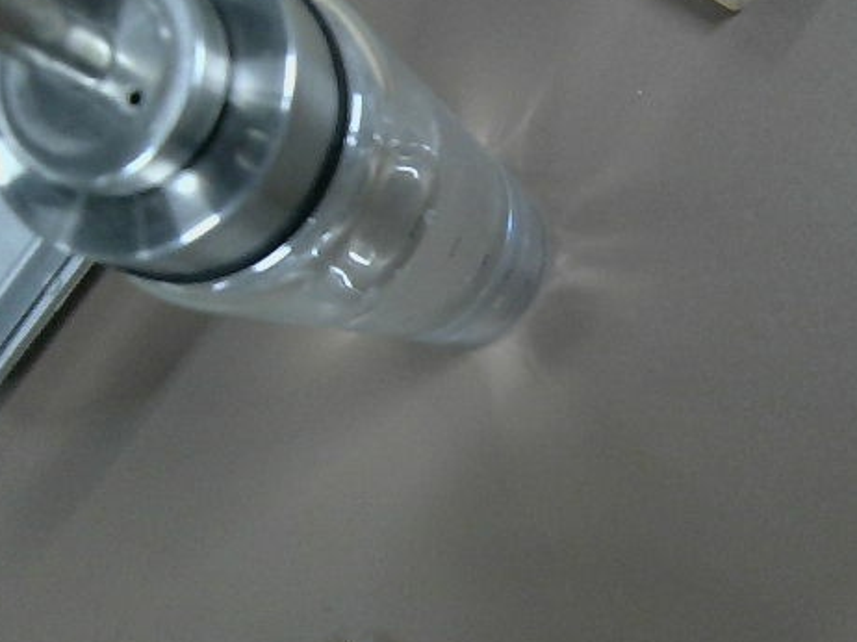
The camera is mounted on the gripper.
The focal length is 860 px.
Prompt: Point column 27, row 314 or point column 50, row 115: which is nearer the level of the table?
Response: point column 27, row 314

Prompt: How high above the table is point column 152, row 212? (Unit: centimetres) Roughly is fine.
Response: 17 cm

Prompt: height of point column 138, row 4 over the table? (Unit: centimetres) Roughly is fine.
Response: 17 cm

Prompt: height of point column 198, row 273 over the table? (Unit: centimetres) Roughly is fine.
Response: 15 cm

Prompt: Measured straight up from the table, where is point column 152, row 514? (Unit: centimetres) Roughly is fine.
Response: 0 cm

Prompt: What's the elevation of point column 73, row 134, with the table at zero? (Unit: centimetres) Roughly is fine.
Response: 17 cm

